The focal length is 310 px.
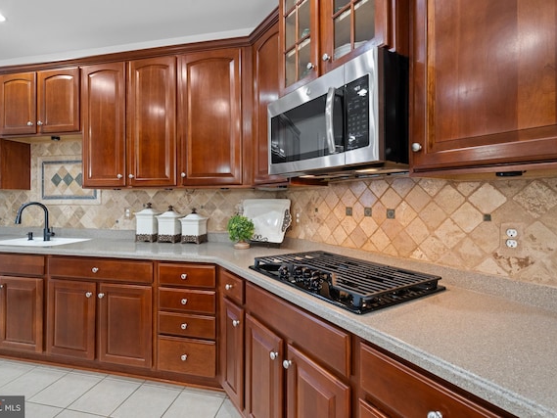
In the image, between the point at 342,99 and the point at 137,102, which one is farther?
the point at 137,102

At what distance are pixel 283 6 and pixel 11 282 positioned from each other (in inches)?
107

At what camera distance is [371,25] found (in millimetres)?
1195

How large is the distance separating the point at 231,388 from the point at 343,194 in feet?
4.34

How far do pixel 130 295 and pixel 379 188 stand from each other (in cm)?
176

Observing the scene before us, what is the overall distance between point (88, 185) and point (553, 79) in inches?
110

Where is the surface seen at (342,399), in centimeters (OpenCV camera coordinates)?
(20, 60, 98)

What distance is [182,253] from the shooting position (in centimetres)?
209

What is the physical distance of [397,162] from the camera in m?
1.15

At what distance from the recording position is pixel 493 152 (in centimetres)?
87

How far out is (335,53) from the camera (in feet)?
4.46

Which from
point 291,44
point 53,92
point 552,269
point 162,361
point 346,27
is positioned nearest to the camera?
point 552,269

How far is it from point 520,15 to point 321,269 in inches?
39.5

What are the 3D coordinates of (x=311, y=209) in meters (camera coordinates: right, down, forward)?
(0.23, 0.00, 2.15)

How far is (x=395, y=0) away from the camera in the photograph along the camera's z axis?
3.63 feet

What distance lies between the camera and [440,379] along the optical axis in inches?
28.0

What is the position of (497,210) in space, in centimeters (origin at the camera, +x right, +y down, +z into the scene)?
(82, 1, 118)

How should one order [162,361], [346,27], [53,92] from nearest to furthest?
[346,27]
[162,361]
[53,92]

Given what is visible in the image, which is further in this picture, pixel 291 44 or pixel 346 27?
pixel 291 44

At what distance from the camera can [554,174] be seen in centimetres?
99

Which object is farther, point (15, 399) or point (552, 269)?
point (15, 399)

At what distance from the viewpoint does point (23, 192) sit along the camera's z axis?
9.83 ft

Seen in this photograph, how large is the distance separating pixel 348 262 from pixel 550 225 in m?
0.76
